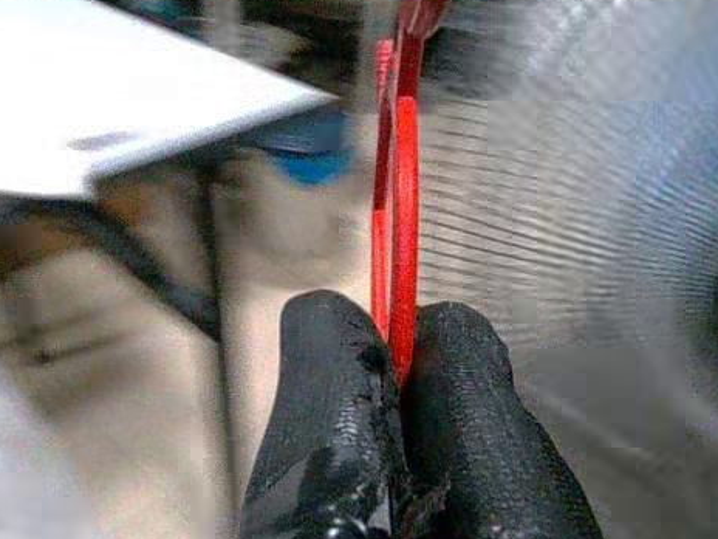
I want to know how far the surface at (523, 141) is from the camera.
32.0 centimeters
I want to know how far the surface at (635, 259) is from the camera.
28.1 centimeters
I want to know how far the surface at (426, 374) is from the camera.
7.8 centimeters
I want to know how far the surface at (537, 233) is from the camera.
31.7 centimeters
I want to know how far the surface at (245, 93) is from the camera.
41.5 centimeters
